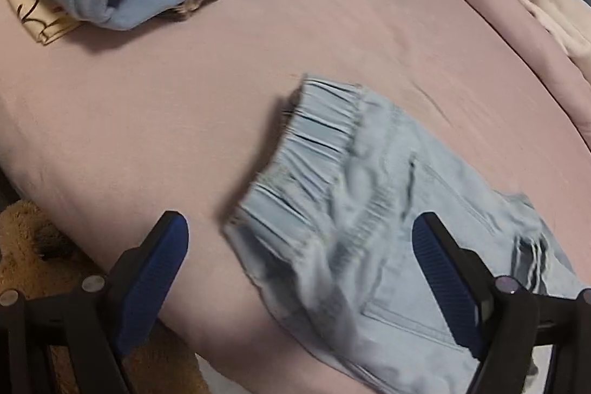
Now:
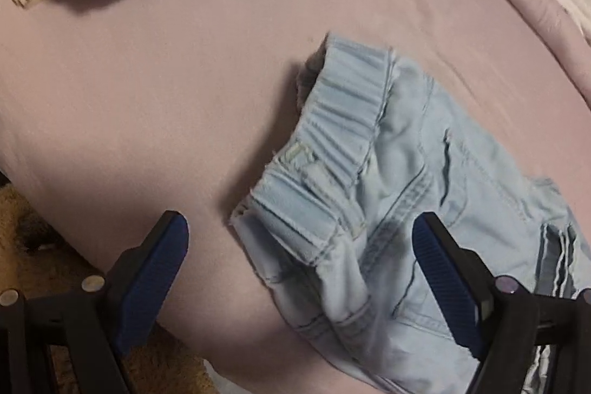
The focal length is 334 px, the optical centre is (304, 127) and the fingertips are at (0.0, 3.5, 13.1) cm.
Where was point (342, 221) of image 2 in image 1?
[315, 228]
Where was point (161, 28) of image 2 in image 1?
[165, 68]
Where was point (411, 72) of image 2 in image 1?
[377, 106]
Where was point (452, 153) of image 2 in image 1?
[416, 173]
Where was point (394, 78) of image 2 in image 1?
[361, 111]
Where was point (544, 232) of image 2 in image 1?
[517, 243]
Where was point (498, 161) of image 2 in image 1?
[465, 179]
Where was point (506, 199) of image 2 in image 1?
[472, 213]
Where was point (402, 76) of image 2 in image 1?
[369, 109]
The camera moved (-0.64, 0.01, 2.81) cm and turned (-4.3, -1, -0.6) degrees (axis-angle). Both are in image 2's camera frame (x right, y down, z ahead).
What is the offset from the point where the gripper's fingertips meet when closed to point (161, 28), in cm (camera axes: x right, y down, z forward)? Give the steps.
Match in image 1: (165, 68)
Lens distortion: too large to triangulate
Depth by eye ≈ 14.8 cm
Right of the camera ≈ -7.0 cm
Down from the camera ≈ -4.8 cm
Offset = (right, down, depth) − fingertips = (-7.0, -4.8, 14.8) − (0.0, 3.5, 13.1) = (-7.0, -8.3, 1.7) cm
Would closing now pinch that exact spot? no
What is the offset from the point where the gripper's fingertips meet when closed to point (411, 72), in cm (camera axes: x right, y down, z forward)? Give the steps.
Match in image 1: (377, 106)
Lens distortion: too large to triangulate
Depth by eye ≈ 14.5 cm
Right of the camera ≈ 4.9 cm
Down from the camera ≈ -2.5 cm
Offset = (right, down, depth) − fingertips = (4.9, -2.5, 14.5) − (0.0, 3.5, 13.1) = (4.9, -6.0, 1.4) cm
Would closing now pinch that exact spot? no
